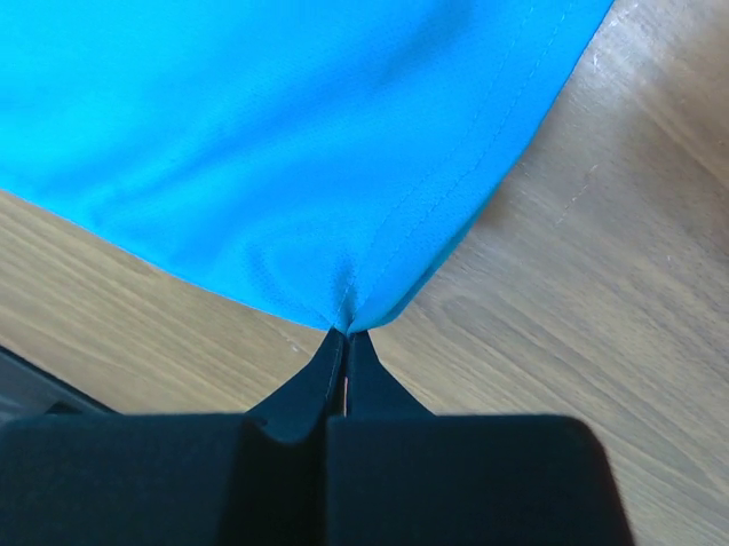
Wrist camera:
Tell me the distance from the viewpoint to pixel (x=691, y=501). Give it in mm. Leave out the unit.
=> 209
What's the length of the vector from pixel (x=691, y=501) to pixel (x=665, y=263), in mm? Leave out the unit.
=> 138
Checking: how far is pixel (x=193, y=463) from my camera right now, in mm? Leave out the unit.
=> 32
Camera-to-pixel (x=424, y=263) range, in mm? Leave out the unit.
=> 159
